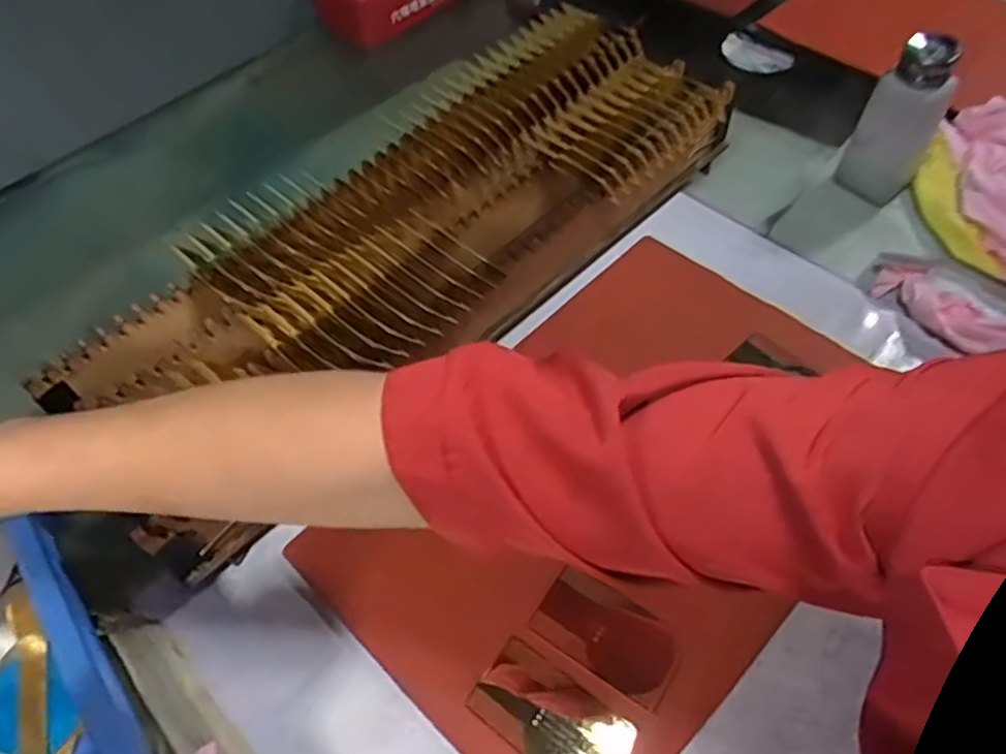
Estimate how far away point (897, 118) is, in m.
0.54
